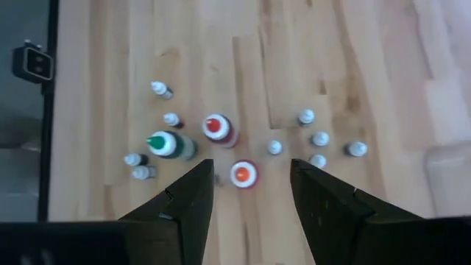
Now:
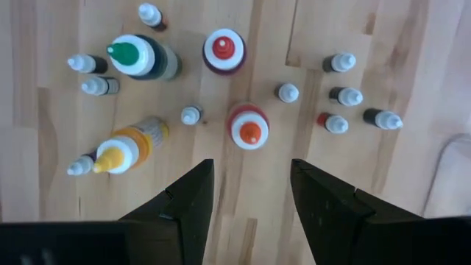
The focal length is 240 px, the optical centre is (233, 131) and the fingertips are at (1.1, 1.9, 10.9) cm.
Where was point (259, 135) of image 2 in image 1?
[249, 174]
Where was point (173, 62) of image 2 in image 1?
[190, 145]
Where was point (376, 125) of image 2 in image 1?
[352, 155]
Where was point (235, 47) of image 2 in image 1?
[221, 124]
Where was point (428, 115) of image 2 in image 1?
[398, 138]
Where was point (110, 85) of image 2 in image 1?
[151, 171]
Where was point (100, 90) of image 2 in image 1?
[145, 175]
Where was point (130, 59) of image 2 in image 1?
[160, 144]
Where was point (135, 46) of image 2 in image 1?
[162, 136]
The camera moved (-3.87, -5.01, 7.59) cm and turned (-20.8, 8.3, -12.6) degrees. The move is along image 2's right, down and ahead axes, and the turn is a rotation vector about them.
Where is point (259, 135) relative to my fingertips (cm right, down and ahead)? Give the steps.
Same point in image 1: (249, 174)
Lens distortion: small
With the camera's turn undone = (249, 174) rotated by (20.8, -8.3, 12.6) degrees = (214, 85)
Shift in y = 85 - 135 = -50 px
Pixels from centre = 85 - 131 = -46 px
Depth = (focal length × move down - pixels from centre × move ahead) / shift = (240 × (-5.01) - (-46) × 7.59) / (-50) = (-1202.4 - (-349.14)) / (-50) = -853.26 / (-50) = 17.1 cm
Right of the camera = (x - centre x) × depth / focal length = (259 - 233) × 17.1 / 240 = 1.9 cm
Down from the camera = (y - centre y) × depth / focal length = (135 - 131) × 17.1 / 240 = 0.3 cm
Offset = (right, down, depth) - fingertips = (1.9, 0.3, 17.1) - (1.1, 1.9, 10.9) = (0.8, -1.6, 6.2) cm
Between the fingers? no
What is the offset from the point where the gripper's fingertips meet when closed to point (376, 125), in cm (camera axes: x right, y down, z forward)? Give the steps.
Same point in image 1: (352, 155)
Lens distortion: small
With the camera's turn undone = (352, 155) rotated by (20.8, -8.3, 12.6) degrees = (314, 89)
Shift in x = 314 - 376 = -62 px
Pixels from centre = 314 - 233 = 81 px
Depth = (focal length × move right - pixels from centre × move ahead) / shift = (240 × (-3.87) - 81 × 7.59) / (-62) = (-928.8 - 614.79) / (-62) = -1543.59 / (-62) = 24.9 cm
Right of the camera = (x - centre x) × depth / focal length = (376 - 233) × 24.9 / 240 = 14.8 cm
Down from the camera = (y - centre y) × depth / focal length = (125 - 131) × 24.9 / 240 = -0.6 cm
Offset = (right, down, depth) - fingertips = (14.8, -0.6, 24.9) - (1.1, 1.9, 10.9) = (13.7, -2.5, 14.0) cm
Between the fingers? no
